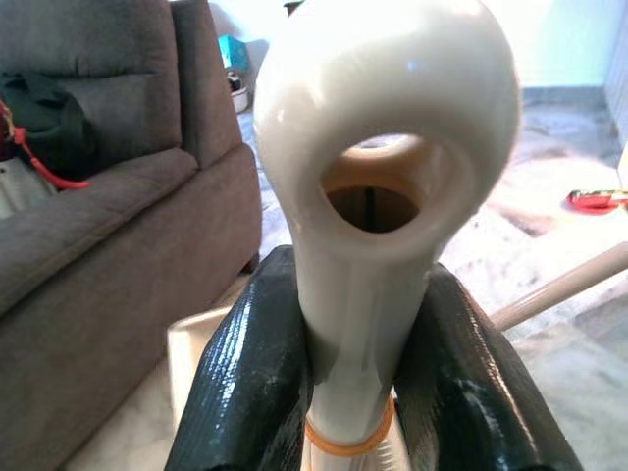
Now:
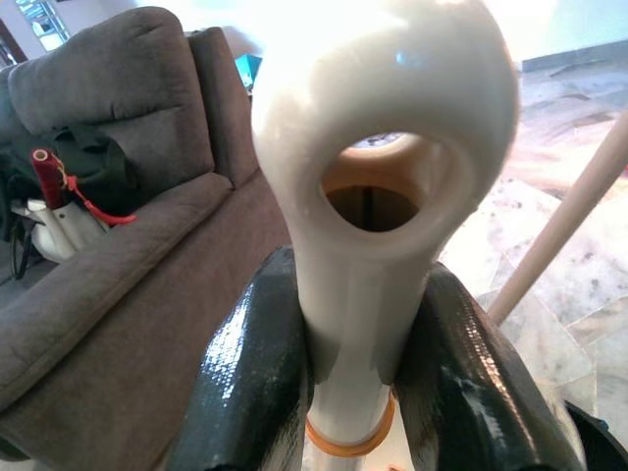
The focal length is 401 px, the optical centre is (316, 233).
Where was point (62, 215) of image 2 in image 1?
[2, 170]
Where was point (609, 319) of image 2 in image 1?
[546, 342]
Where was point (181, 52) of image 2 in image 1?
[161, 16]
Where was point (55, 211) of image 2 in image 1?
out of view
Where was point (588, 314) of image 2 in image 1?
[528, 335]
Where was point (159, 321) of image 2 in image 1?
[101, 297]
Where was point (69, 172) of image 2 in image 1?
[17, 123]
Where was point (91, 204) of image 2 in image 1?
[39, 162]
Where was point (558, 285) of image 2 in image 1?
[506, 306]
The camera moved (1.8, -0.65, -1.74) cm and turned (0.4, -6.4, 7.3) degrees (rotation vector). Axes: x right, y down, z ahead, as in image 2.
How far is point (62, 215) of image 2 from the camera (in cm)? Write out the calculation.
In image 1: (2, 170)
Lens distortion: small
Corrected for the turn = (2, 170) rotated by (-0.4, 6.4, -7.3) degrees = (64, 212)
Parallax in y = 212 - 215 = -3 px, too small to triangulate
Depth by eye ~ 91.0 cm
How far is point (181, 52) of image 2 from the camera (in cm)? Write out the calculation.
In image 1: (161, 16)
Lens distortion: small
Corrected for the turn = (161, 16) rotated by (-0.4, 6.4, -7.3) degrees = (186, 46)
Parallax in y = 46 - 52 = -6 px, too small to triangulate
Depth by eye ~ 90.8 cm
